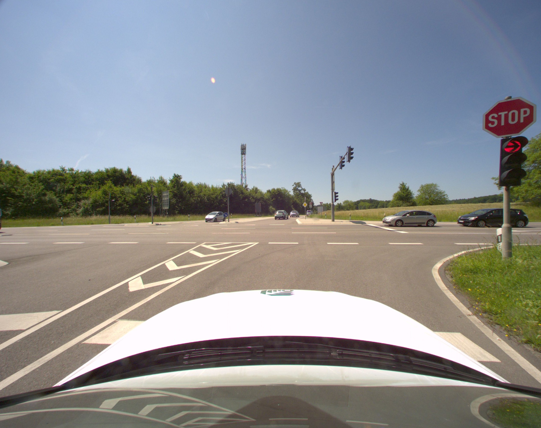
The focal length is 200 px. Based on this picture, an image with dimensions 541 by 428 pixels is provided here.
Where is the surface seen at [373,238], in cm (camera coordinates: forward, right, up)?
(1137, 557, -142)

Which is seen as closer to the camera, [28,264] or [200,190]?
[28,264]

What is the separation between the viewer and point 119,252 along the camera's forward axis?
8277 mm

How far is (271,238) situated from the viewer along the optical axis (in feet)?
38.6

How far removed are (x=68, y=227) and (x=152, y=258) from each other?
2436 cm

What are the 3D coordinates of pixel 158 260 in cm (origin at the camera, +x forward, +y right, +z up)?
(661, -378, -153)

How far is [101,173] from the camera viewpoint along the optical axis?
156ft

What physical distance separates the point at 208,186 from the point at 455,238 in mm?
60859

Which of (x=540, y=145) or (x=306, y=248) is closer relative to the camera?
(x=306, y=248)

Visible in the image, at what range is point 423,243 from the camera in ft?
31.9

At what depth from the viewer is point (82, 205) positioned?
3951 cm

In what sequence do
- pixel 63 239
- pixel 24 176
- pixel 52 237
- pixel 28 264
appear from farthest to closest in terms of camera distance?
1. pixel 24 176
2. pixel 52 237
3. pixel 63 239
4. pixel 28 264

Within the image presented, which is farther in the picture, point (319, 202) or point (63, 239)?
point (319, 202)

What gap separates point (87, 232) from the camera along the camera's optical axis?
16980 millimetres

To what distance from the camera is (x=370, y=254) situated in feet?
24.0

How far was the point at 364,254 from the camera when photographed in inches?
288

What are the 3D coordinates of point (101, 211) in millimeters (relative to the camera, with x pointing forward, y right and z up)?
(40123, -34315, 284)

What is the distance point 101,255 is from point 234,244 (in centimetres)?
510

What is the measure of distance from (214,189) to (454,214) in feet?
169

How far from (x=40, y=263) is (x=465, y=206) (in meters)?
52.1

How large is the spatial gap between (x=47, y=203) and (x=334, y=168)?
51081 mm

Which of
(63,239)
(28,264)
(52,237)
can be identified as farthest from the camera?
(52,237)

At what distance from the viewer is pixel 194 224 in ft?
77.1
